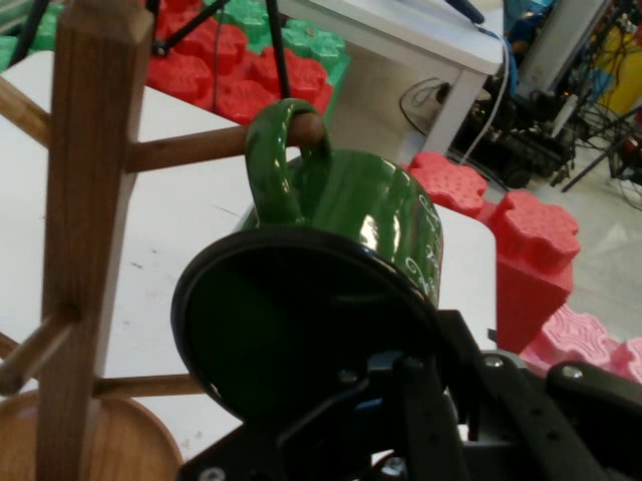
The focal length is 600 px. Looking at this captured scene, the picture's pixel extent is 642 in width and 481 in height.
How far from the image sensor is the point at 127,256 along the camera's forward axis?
54.1 centimetres

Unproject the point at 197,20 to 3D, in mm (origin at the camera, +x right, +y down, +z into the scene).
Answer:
(-174, -309, 856)

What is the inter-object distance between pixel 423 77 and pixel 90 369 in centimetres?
246.4

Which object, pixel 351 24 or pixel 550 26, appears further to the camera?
pixel 550 26

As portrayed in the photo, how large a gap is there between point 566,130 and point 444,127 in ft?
3.290

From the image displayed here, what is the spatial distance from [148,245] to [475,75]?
87.2cm

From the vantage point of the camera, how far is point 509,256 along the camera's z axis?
887 mm

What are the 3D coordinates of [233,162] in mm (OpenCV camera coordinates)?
(-101, -89, 694)

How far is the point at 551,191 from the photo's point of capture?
7.124ft

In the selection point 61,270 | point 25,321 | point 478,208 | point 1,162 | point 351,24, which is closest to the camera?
point 61,270

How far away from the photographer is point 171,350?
0.482 meters

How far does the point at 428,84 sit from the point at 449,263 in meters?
1.960

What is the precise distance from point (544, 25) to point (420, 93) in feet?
1.755

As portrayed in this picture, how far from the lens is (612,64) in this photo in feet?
8.293

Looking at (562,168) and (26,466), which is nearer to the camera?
(26,466)

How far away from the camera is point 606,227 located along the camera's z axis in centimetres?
210.4

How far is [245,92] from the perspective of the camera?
3.077 ft

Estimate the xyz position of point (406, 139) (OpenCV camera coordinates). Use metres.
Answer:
(0.297, -0.351, 2.114)

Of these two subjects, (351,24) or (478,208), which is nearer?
(478,208)

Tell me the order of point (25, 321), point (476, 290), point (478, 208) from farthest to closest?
point (478, 208)
point (476, 290)
point (25, 321)

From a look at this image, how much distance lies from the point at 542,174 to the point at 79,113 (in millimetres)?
2074

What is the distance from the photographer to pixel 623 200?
230.4 centimetres

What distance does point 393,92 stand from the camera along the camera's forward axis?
2362 mm
